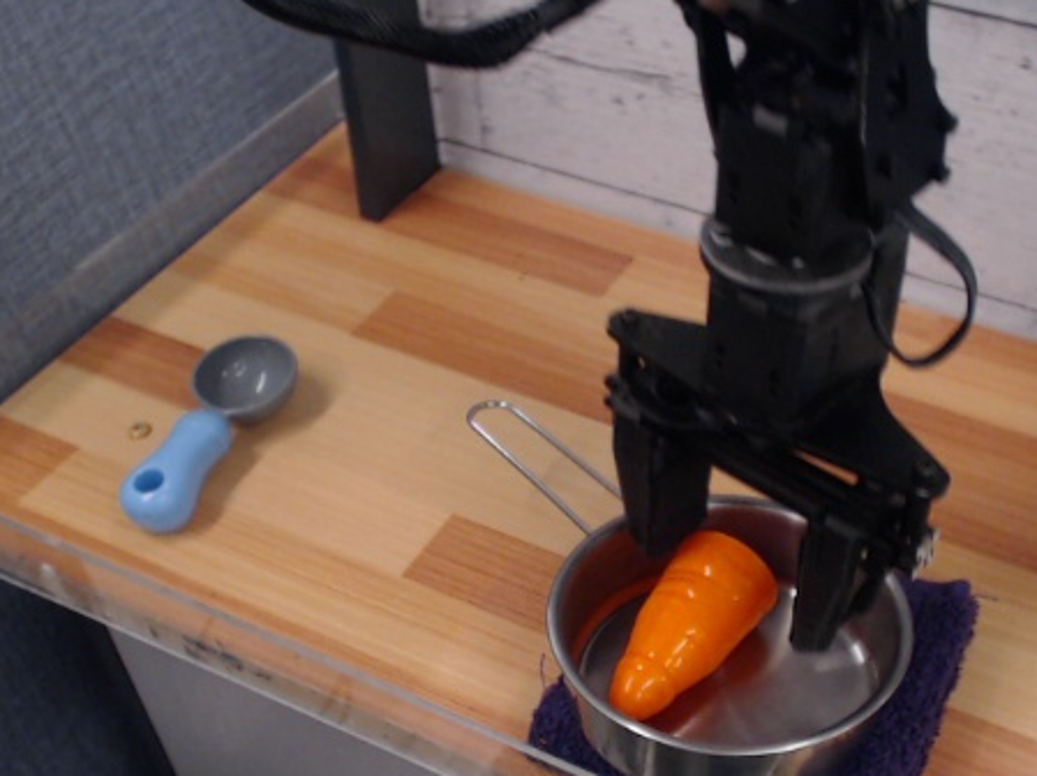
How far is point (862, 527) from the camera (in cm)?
33.9
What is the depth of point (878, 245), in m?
0.332
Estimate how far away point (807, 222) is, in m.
0.303
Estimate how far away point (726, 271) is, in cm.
31.3
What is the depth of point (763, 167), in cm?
30.3
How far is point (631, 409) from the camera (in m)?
0.370
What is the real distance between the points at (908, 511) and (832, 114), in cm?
9.7
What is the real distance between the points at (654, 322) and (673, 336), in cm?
0.8
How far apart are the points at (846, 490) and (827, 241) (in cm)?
7.1
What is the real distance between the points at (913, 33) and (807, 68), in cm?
3.8
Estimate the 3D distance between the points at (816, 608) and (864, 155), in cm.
12.3
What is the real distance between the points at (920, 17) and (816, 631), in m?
0.158
